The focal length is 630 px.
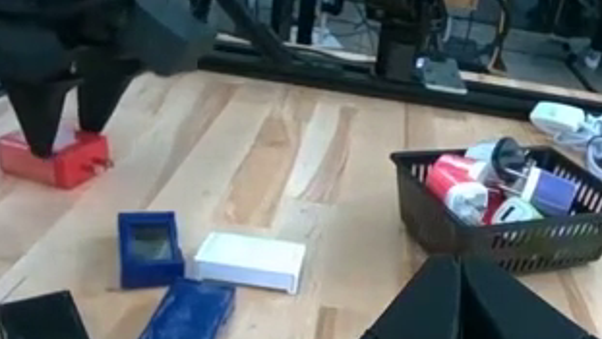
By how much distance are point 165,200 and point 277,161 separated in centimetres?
11.5

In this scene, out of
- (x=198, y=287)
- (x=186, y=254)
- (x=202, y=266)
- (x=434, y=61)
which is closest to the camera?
(x=198, y=287)

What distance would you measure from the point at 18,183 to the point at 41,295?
165 mm

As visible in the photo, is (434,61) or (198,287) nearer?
(198,287)

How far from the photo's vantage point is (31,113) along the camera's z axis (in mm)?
445

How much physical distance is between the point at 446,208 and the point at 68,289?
8.89 inches

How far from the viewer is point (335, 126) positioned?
0.655 meters

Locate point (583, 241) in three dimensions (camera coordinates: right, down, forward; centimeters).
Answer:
(18.9, 4.8, 39.8)

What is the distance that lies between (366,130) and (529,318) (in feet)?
1.907

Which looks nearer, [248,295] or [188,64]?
[248,295]

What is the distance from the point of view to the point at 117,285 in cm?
38.4

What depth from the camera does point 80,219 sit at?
446mm

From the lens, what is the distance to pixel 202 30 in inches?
17.32

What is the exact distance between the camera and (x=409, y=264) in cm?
42.9

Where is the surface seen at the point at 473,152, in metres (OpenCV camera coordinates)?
(0.126, -0.013, 0.449)

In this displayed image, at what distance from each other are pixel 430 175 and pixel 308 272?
105mm

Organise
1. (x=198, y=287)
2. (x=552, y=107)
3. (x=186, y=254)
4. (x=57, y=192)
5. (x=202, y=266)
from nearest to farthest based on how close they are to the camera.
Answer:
(x=198, y=287)
(x=202, y=266)
(x=186, y=254)
(x=57, y=192)
(x=552, y=107)

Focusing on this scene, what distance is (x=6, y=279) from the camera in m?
0.381

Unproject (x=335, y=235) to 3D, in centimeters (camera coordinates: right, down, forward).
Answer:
(2.6, 4.7, 45.5)

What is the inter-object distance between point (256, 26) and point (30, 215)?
1.299 feet

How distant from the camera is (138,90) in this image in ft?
2.262

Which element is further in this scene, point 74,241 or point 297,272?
point 74,241

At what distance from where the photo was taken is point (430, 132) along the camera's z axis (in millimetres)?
666
